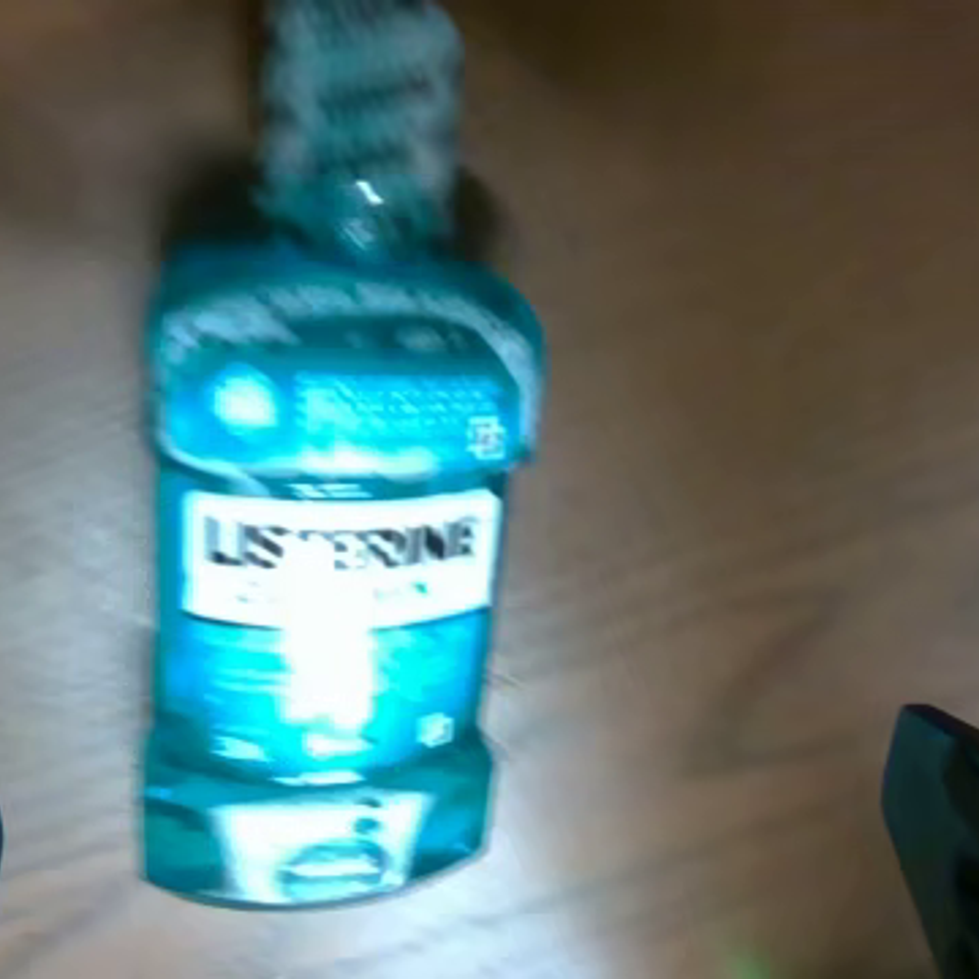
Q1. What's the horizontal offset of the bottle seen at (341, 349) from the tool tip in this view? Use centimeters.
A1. left 1.2cm

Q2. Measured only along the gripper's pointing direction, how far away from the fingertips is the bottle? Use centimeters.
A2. roughly 7.0cm

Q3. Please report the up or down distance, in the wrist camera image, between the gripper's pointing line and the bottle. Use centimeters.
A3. up 3.1cm

